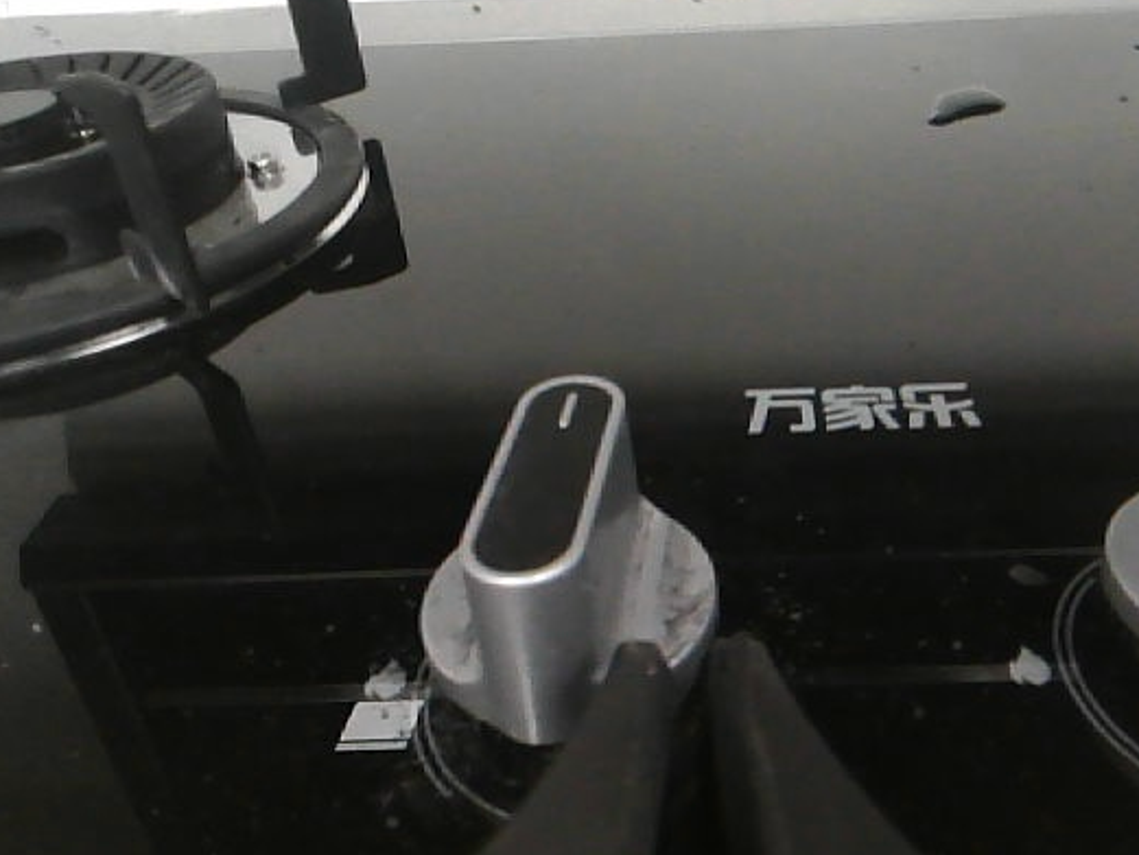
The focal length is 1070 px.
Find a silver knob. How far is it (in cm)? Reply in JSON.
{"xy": [571, 567], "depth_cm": 13.4}
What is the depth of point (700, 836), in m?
0.097
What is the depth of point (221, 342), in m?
0.262
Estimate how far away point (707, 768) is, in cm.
10.3
